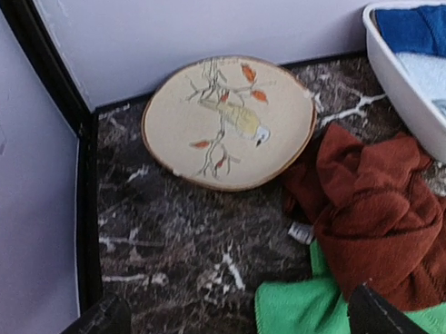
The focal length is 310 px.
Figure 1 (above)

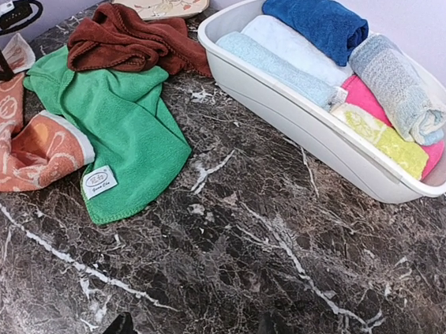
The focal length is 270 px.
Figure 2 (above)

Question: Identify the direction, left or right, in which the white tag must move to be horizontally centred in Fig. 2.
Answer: right

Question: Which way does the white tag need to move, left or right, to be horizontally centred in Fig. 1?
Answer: left

